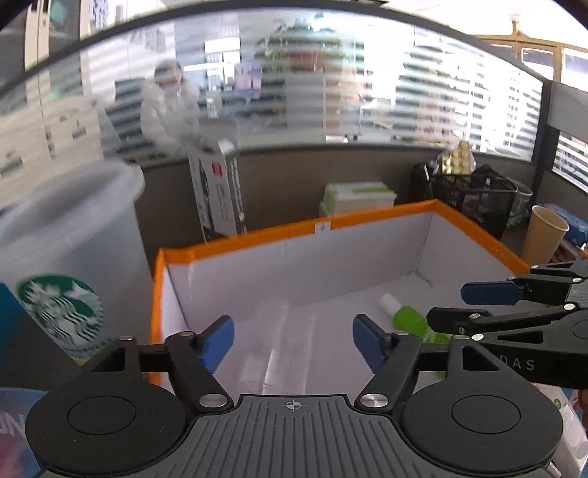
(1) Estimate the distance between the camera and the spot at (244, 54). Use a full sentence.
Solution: Judging by eye, the spot at (244, 54) is 27.8 centimetres from the camera.
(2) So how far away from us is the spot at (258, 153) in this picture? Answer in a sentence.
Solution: The camera's distance to the spot at (258, 153) comes out to 35.4 centimetres.
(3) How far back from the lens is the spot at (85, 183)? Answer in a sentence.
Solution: The camera's distance to the spot at (85, 183) comes out to 19.7 centimetres.
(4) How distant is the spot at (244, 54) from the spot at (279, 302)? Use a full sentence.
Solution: The segment joining the spot at (279, 302) and the spot at (244, 54) has a length of 30.7 centimetres.
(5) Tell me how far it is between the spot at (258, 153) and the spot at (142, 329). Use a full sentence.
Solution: The spot at (258, 153) and the spot at (142, 329) sit about 26.4 centimetres from each other.
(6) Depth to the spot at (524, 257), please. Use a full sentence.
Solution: The spot at (524, 257) has a depth from the camera of 33.3 centimetres.
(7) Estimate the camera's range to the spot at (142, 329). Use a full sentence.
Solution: In this image, the depth of the spot at (142, 329) is roughly 20.3 centimetres.
